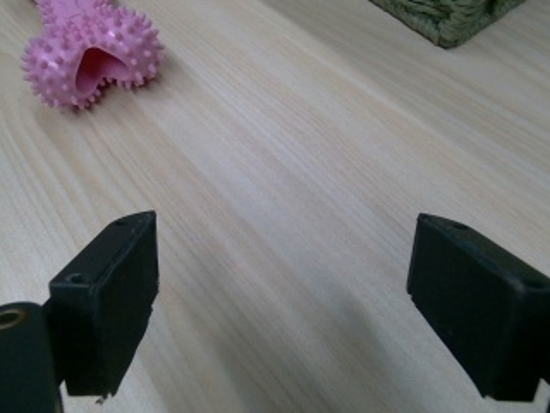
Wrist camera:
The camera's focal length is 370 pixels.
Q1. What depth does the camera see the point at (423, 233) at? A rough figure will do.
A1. It's roughly 9 centimetres from the lens.

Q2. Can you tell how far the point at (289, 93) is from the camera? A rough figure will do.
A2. I'd estimate 17 centimetres.

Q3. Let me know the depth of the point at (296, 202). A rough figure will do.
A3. Somewhere near 15 centimetres.

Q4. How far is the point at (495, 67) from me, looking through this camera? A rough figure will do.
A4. About 18 centimetres.

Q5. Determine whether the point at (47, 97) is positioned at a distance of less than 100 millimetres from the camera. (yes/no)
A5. no

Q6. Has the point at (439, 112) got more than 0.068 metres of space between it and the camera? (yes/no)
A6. yes

